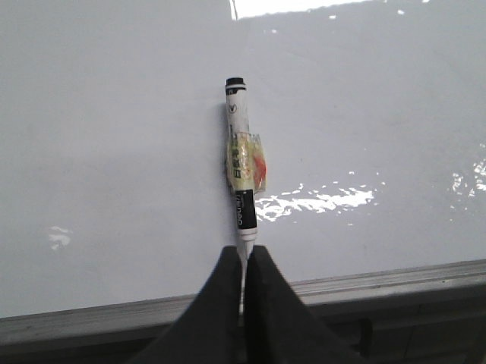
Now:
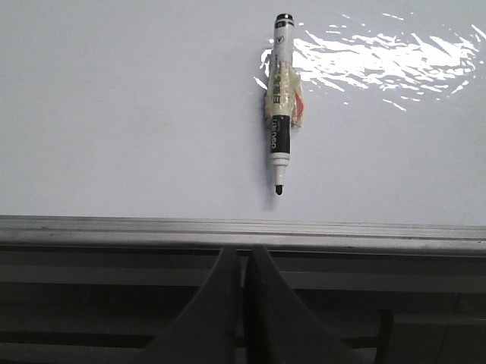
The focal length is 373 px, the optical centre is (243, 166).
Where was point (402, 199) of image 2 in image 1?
[370, 247]
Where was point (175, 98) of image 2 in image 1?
[134, 175]
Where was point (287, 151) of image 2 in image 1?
[254, 225]
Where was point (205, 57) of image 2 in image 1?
[159, 125]
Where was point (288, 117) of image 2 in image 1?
[250, 191]
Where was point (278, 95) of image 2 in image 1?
[238, 169]
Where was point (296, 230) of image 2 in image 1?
hidden
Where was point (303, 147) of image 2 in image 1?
[270, 208]
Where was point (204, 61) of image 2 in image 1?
[159, 129]
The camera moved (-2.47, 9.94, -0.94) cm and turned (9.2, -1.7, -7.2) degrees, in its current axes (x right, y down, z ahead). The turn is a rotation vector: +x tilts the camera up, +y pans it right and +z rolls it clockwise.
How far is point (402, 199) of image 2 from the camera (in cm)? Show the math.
Match in image 1: (370, 247)
Lens distortion: small
Without the rotation = (370, 247) rotated by (-9.2, 1.7, 7.2) degrees = (374, 331)
Shift in y = 331 - 199 = 132 px
Pixels from centre = 331 - 166 = 165 px
Depth = (focal length · move down - pixels from centre · move ahead) / shift = (373 · 9.94 - 165 · (-0.94)) / 132 = (3707.62 - (-155.1)) / 132 = 3862.72 / 132 = 29.3 cm
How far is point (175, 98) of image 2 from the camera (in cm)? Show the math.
Match in image 1: (134, 175)
Lens distortion: small
Without the rotation = (134, 175) rotated by (-9.2, 1.7, 7.2) degrees = (140, 222)
Shift in y = 222 - 98 = 124 px
Pixels from centre = 222 - 166 = 56 px
Depth = (focal length · move down - pixels from centre · move ahead) / shift = (373 · 9.94 - 56 · (-0.94)) / 124 = (3707.62 - (-52.64)) / 124 = 3760.26 / 124 = 30.3 cm
